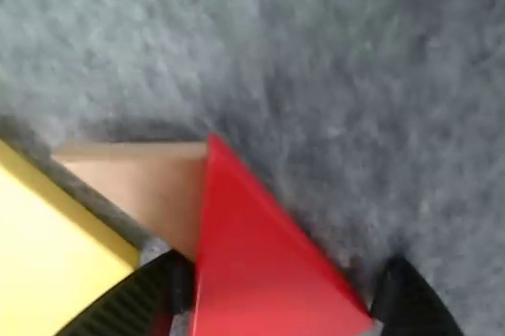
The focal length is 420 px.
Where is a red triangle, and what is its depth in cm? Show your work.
Position in the image: (276, 305)
Edge pixels: (196, 276), (353, 291)
Span in the image = √((353 - 196)² + (291 - 276)²) = 158 px
Actual span ≈ 4.2 cm
Distance from the camera = focal length × actual span / span in the image = 420 × 4.2 / 158 = 11.2 cm
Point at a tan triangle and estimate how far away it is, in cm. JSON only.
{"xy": [153, 181], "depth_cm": 9.9}
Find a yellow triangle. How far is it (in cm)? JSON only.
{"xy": [31, 258], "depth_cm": 11.2}
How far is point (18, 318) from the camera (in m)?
0.122
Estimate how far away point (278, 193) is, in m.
0.106
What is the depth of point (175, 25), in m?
0.090
